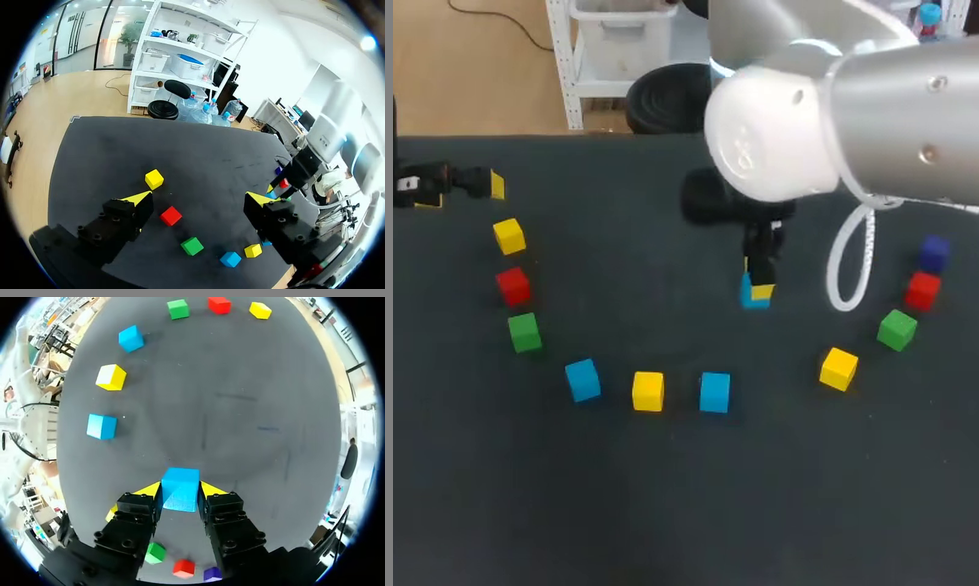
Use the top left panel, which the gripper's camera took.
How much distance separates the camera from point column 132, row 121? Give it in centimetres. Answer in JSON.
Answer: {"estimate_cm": 36.6}
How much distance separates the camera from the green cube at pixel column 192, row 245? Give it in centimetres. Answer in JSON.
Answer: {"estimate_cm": 18.8}
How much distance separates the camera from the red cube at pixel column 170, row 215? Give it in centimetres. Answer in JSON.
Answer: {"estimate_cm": 21.6}
